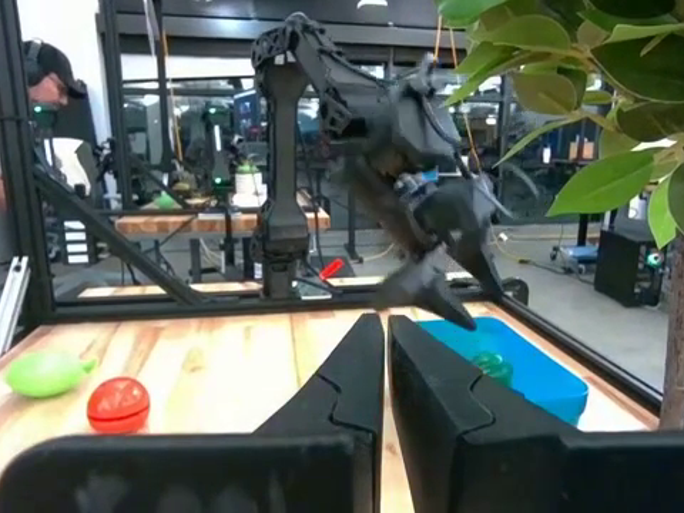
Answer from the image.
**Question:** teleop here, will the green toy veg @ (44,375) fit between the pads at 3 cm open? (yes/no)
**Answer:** no

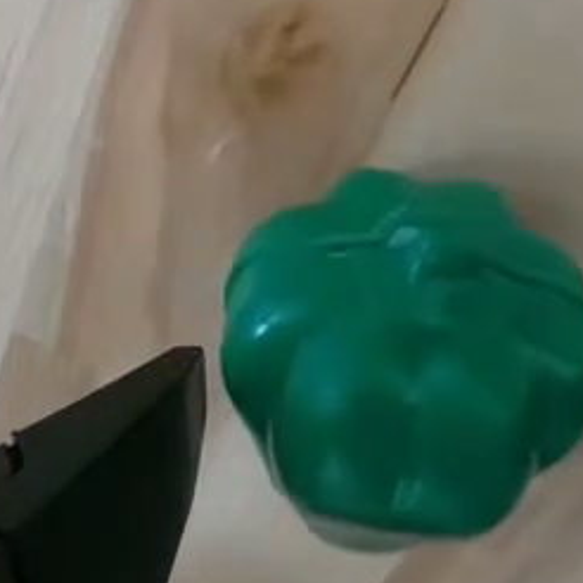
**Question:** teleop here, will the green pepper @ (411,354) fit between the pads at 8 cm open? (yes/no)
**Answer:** yes

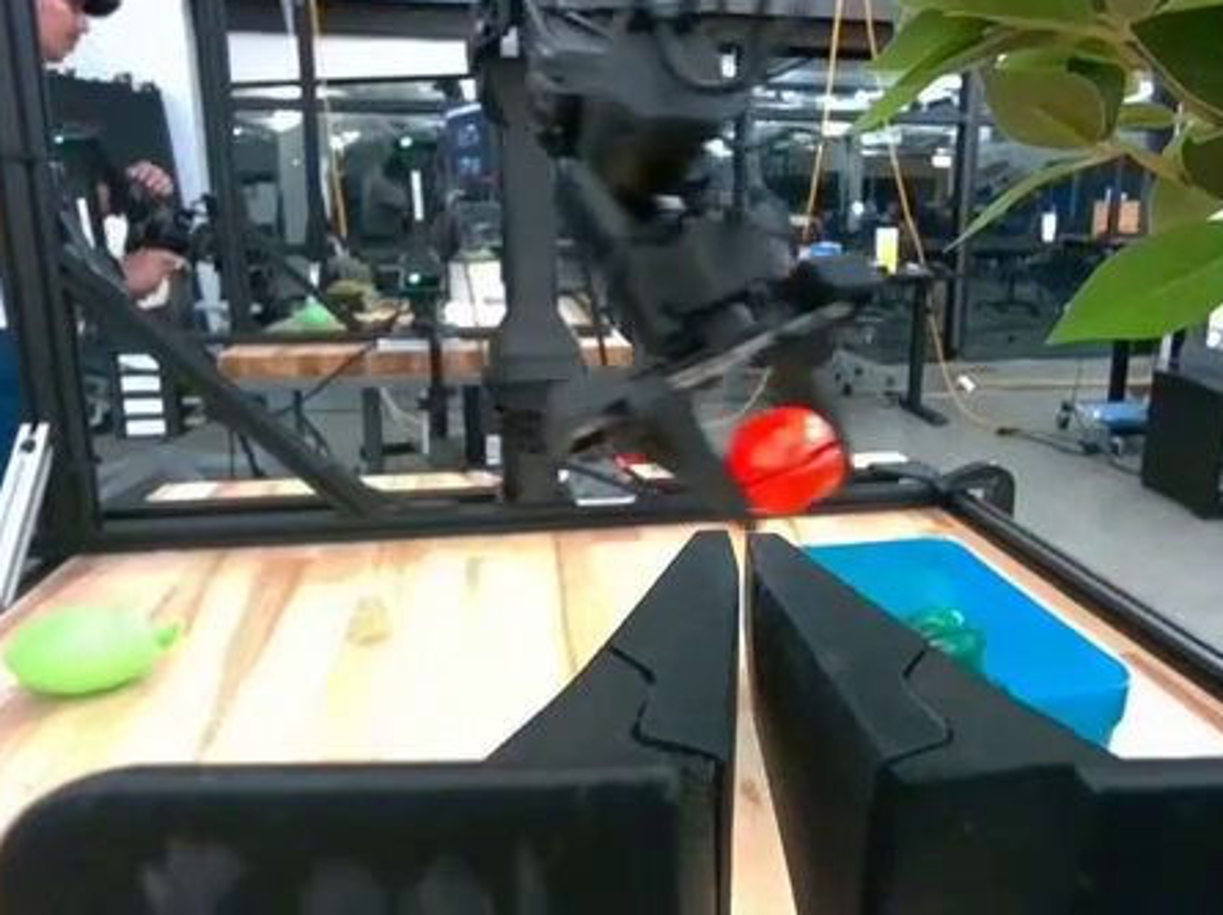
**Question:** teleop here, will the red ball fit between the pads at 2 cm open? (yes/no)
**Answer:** no

